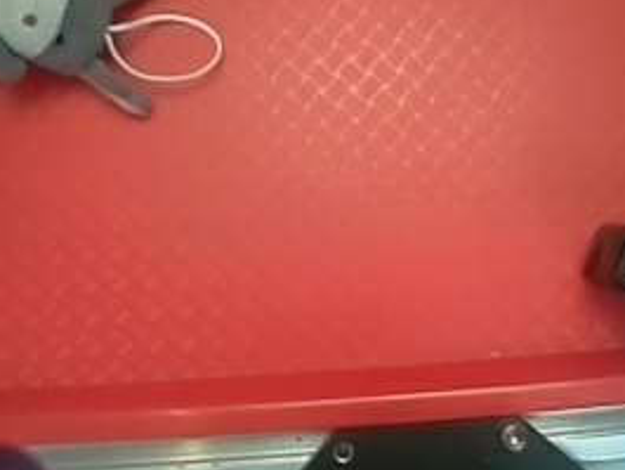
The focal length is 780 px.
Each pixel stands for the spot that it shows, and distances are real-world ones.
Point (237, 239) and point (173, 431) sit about 72 mm from each other.
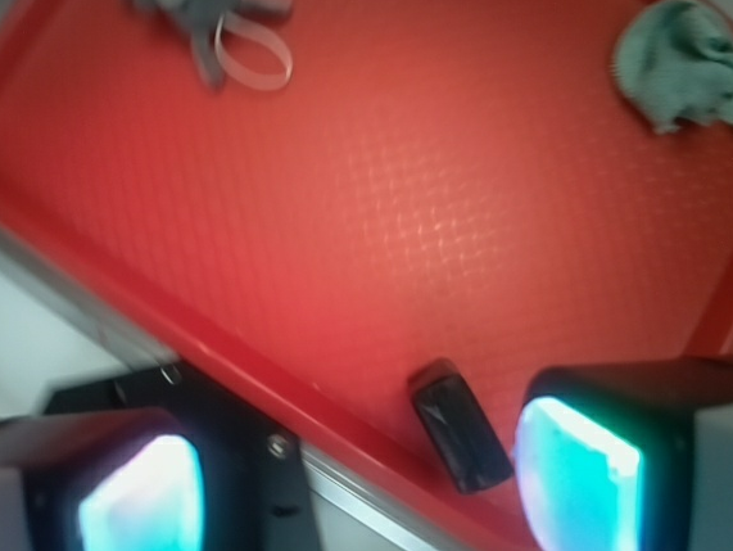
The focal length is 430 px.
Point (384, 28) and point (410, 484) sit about 219 mm from each other.
